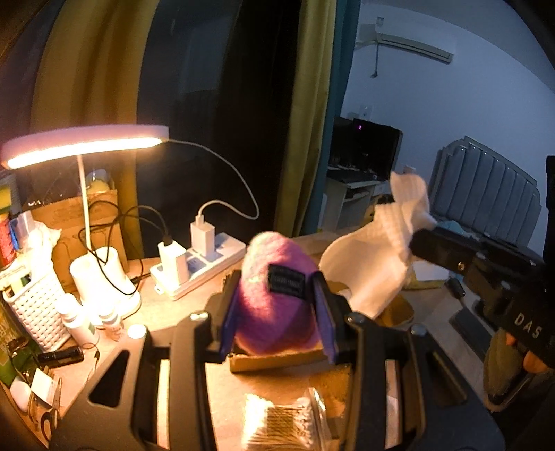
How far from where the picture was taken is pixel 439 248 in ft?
0.324

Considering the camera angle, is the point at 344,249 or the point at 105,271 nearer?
the point at 344,249

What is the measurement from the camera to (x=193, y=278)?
1.051 ft

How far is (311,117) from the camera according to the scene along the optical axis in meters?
0.813

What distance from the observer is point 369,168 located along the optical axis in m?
1.630

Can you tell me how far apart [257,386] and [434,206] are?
2131 millimetres

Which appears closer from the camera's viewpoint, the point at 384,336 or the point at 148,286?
the point at 384,336

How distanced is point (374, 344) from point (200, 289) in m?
0.325

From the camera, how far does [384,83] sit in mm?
1514

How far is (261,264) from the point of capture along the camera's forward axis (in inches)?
4.23

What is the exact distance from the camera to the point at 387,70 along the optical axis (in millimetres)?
1441

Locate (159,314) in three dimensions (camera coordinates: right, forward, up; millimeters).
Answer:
(-177, 267, -137)

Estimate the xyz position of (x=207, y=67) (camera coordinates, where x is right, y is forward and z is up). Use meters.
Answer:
(-0.241, 0.570, 0.555)

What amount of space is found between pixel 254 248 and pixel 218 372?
0.664 feet

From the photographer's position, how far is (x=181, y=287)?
301mm

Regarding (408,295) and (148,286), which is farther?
(408,295)

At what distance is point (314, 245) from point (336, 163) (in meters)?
1.256

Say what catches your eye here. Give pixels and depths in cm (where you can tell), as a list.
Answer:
- white basket [35,305]
- power strip [201,263]: 35.5 cm
- cardboard box [277,360]: 19.8 cm
- fuzzy purple plush [273,298]: 9.7 cm
- lit desk lamp [83,145]
- white cloth [374,263]: 13.7 cm
